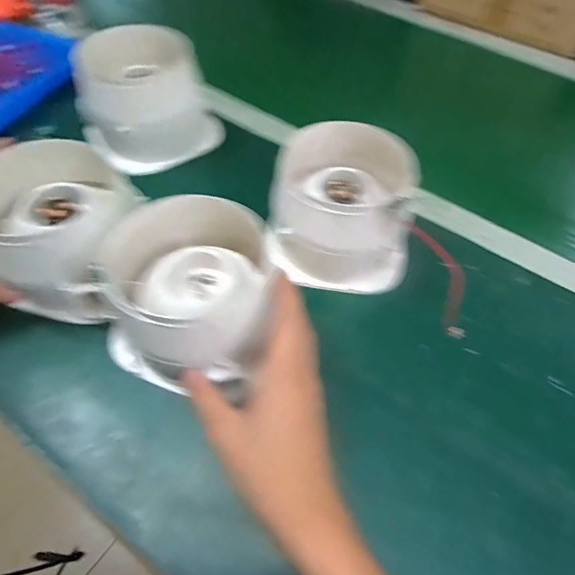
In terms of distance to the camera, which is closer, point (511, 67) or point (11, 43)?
point (11, 43)

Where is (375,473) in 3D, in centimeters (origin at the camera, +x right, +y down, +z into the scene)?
(6.8, 14.2, 31.1)

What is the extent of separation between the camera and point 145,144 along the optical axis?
0.460 metres

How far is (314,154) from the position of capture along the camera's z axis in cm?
38.0

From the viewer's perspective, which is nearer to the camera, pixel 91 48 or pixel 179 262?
pixel 179 262

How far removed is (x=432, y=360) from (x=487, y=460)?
87mm

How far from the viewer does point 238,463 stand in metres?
0.259

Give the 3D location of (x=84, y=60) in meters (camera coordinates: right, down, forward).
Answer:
(-0.207, -0.233, 0.443)

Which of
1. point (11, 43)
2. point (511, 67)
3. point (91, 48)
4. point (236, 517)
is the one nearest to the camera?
point (236, 517)

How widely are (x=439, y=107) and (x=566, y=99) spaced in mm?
201

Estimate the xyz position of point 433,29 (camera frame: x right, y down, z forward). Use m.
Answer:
(0.241, -0.423, 0.676)

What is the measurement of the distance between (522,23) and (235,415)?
79.8 cm

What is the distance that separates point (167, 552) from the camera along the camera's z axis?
277 millimetres

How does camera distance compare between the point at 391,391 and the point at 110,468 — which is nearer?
the point at 110,468

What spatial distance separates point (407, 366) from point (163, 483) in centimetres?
21.1

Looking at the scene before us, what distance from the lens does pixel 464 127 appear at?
735 mm

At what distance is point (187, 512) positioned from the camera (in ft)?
0.940

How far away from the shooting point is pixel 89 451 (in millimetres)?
314

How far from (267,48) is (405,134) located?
0.358m

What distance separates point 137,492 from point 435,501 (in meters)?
0.217

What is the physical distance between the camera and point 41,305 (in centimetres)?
36.1

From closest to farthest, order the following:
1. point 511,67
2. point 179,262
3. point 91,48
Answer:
point 179,262 < point 91,48 < point 511,67

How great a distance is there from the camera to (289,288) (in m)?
0.300
